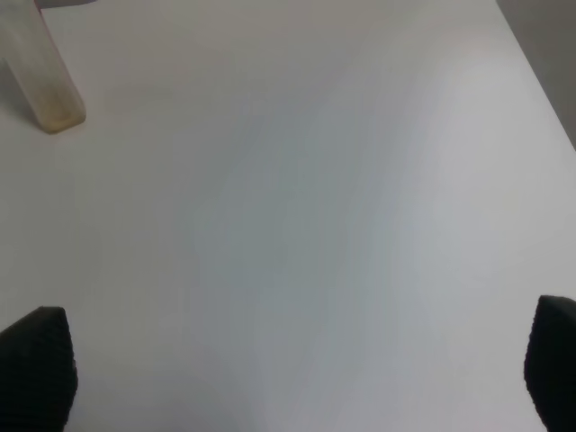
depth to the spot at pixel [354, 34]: 60.6 cm
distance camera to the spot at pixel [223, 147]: 49.2 cm
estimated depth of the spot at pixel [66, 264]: 41.2 cm
